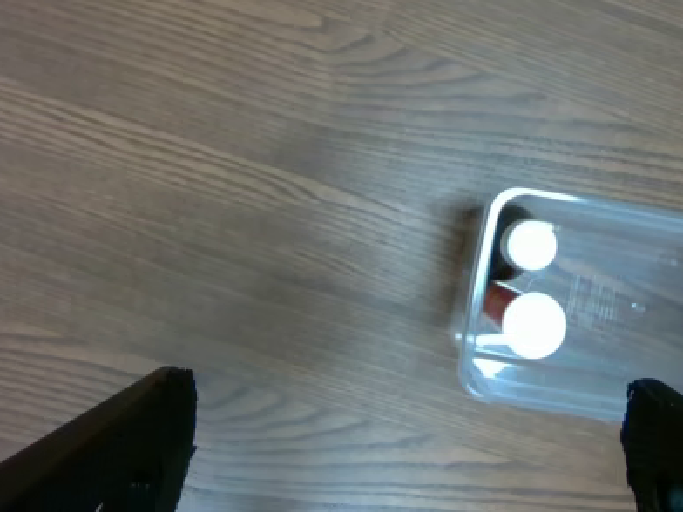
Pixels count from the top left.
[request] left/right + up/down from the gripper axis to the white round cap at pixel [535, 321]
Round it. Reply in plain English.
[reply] In the gripper's frame, pointing the fingers straight at the white round cap at pixel [535, 321] calls for a shift of 7cm right and 12cm down.
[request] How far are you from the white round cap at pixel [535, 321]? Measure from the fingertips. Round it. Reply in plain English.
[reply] The separation between the fingertips and the white round cap at pixel [535, 321] measures 22cm.
